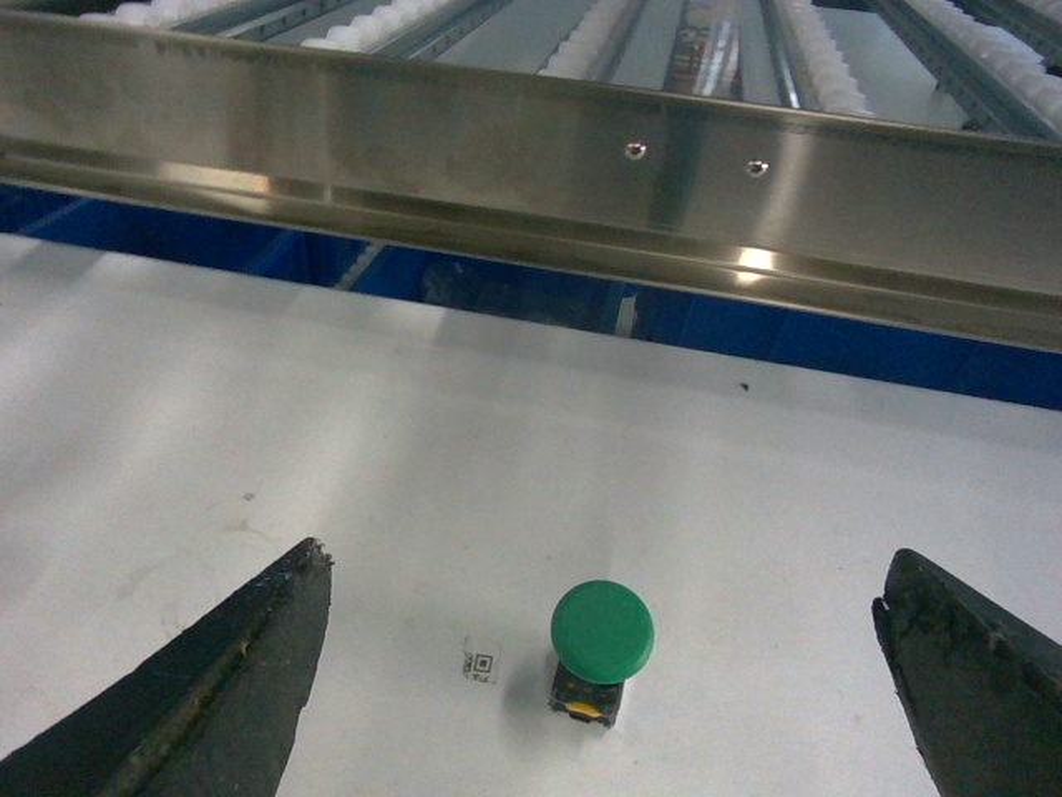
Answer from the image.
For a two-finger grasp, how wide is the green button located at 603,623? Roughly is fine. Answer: about 4 cm
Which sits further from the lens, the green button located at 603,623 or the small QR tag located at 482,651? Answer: the small QR tag
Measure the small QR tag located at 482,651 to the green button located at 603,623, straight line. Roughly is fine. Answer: about 9 cm
